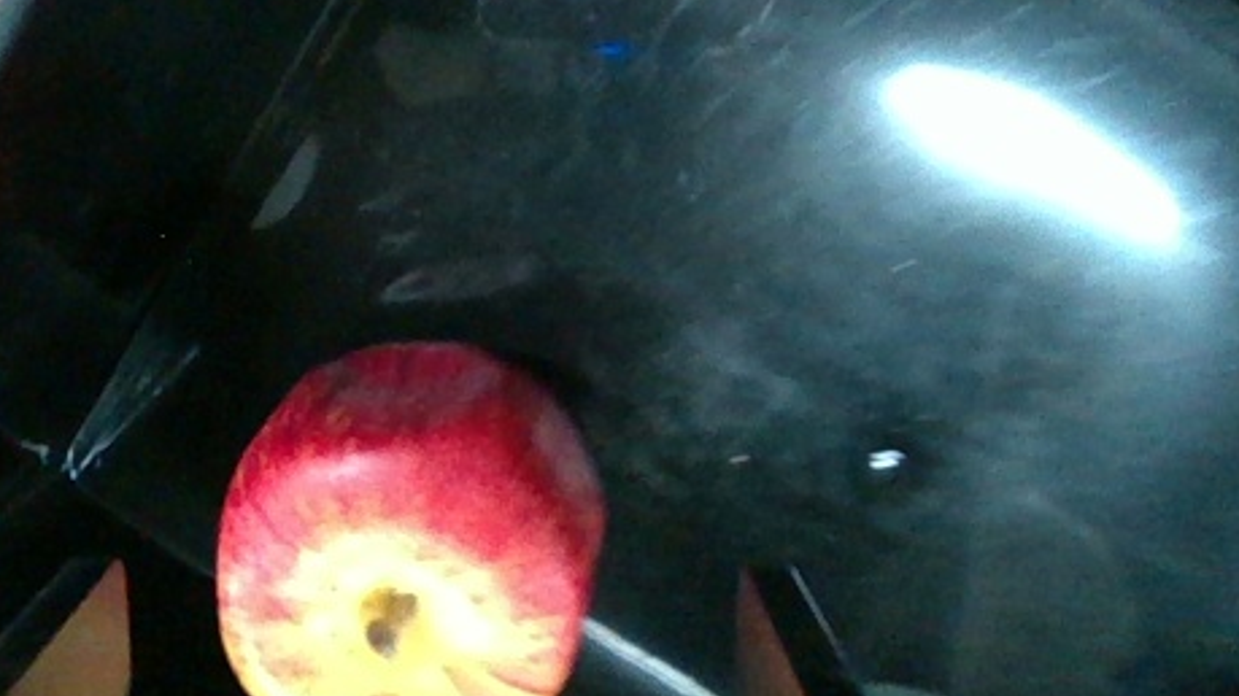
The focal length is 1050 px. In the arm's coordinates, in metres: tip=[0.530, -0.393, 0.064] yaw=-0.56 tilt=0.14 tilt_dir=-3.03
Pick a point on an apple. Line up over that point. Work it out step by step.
Apple: at (408, 548)
Spot straight below the gripper: (439, 601)
Gap right in the image ~ -0.004 m
Gap up in the image ~ 0.009 m
Image right, in the arm's axes = (cos(yaw), sin(yaw)) = (cos(-0.56), sin(-0.56)) = (0.847, -0.531)
Image up, in the arm's axes = (-sin(yaw), cos(yaw)) = (0.531, 0.847)
Move = gap right * image right + gap up * image up = -0.004 * (0.847, -0.531) + 0.009 * (0.531, 0.847) = (0.001, 0.010) m
Target = tip + move = (0.530, -0.393) + (0.001, 0.010) = (0.531, -0.383) m
Distance to move = sqrt(0.001**2 + 0.010**2) = 0.010 m
Already lined up (within 0.02 m)? 0.010 < 0.02, so yes
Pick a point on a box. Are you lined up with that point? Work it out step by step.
Box: at (840, 114)
Spot straight below the gripper: (439, 601)
Gap right in the image ~ 0.073 m
Gap up in the image ~ 0.075 m
Image right, in the arm's axes = (cos(yaw), sin(yaw)) = (cos(-0.56), sin(-0.56)) = (0.847, -0.531)
Image up, in the arm's axes = (-sin(yaw), cos(yaw)) = (0.531, 0.847)
Move = gap right * image right + gap up * image up = 0.073 * (0.847, -0.531) + 0.075 * (0.531, 0.847) = (0.102, 0.025) m
Target = tip + move = (0.530, -0.393) + (0.102, 0.025) = (0.632, -0.368) m
Distance to move = sqrt(0.102**2 + 0.025**2) = 0.105 m
Lined up (within 0.02 m)? 0.105 >= 0.02, so no
